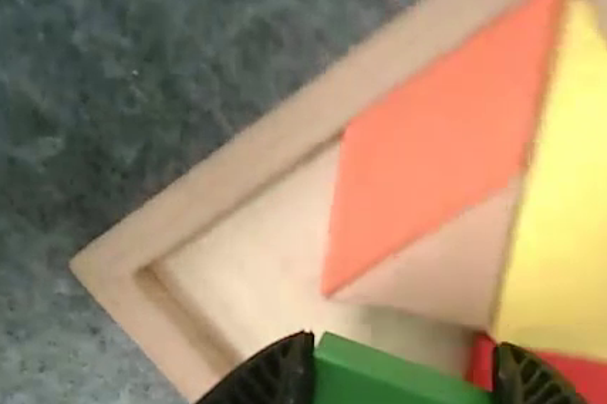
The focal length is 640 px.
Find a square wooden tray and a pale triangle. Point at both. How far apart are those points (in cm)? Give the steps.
Square wooden tray: at (209, 270), depth ~ 13.9 cm
Pale triangle: at (445, 276), depth ~ 13.4 cm
Offset in the image plane ~ 5.0 cm
Depth offset = 13.9 - 13.4 = 0.5 cm
Straight-line distance = sqrt(offset in the image plane**2 + depth offset**2) = sqrt(5.0**2 + 0.5**2) = 5.0 cm
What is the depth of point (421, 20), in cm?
11.9
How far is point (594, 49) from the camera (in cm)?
12.0
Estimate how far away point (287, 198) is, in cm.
13.5
